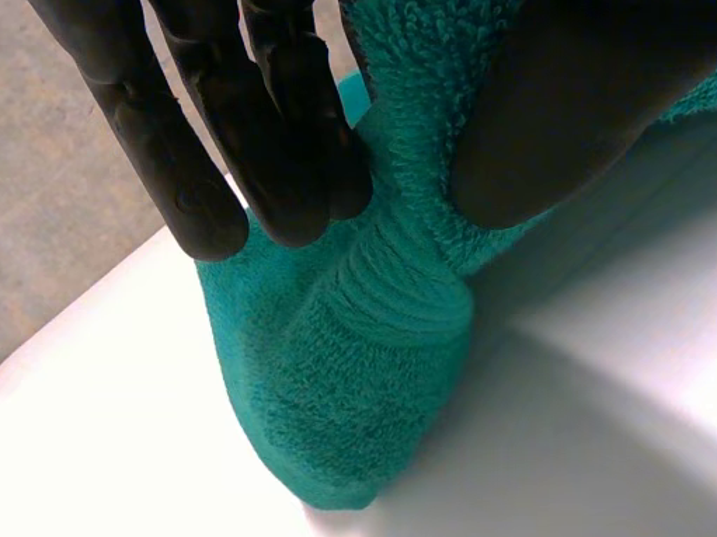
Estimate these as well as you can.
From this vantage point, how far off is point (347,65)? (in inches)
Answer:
It's 27.6 in away.
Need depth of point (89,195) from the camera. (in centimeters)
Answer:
Estimated at 63.5 cm.
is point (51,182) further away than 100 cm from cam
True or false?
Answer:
False.
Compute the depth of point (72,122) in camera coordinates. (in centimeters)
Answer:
Close to 60.5 cm.
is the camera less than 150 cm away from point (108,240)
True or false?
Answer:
True.
